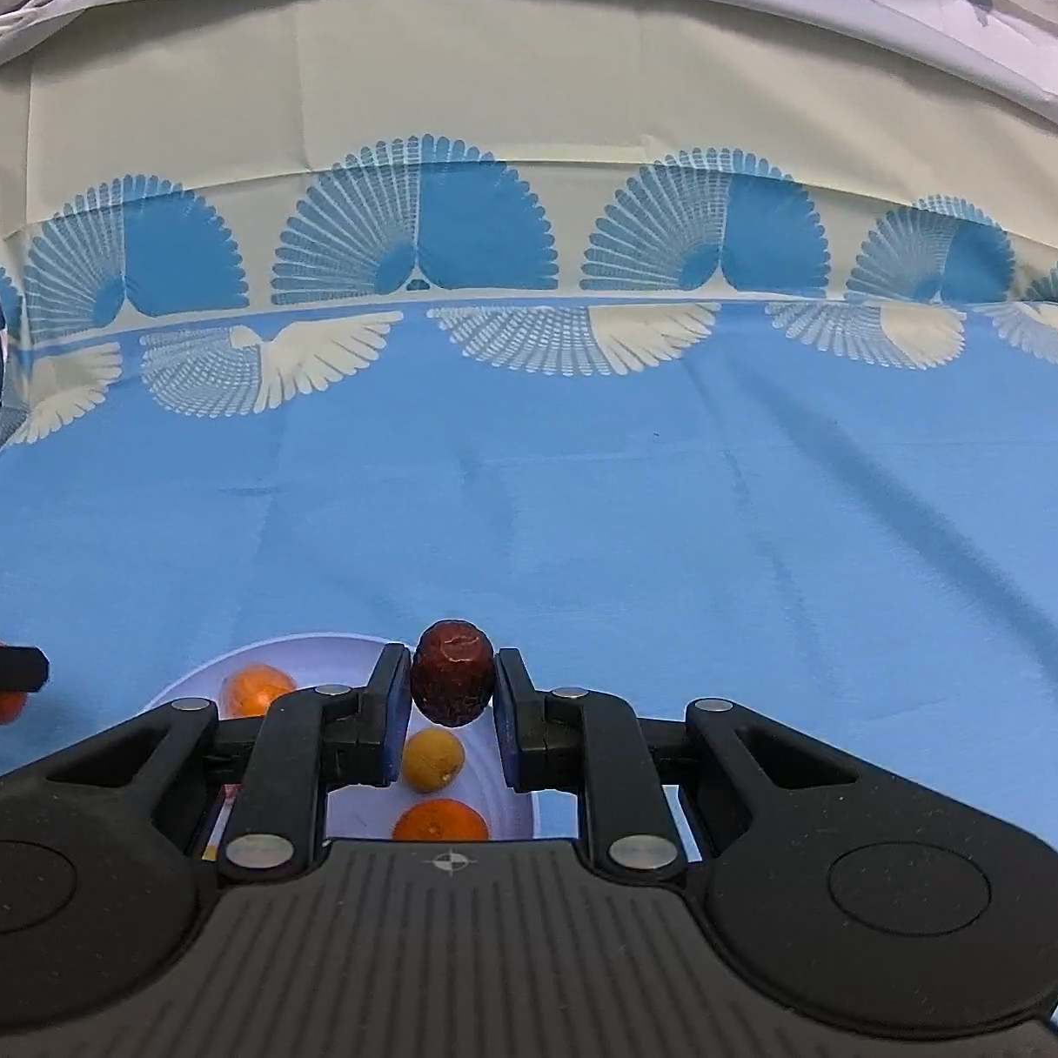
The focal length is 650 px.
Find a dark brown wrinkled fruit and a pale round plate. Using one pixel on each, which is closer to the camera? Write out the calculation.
Dark brown wrinkled fruit: pixel (451, 671), depth ~ 13.4 cm
Pale round plate: pixel (316, 659), depth ~ 30.2 cm
Comparison: 13.4 < 30.2
Answer: dark brown wrinkled fruit
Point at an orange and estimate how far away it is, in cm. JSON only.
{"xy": [437, 820], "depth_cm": 22.1}
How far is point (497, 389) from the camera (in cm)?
50.0
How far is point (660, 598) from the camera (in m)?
0.329
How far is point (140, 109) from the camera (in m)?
0.500
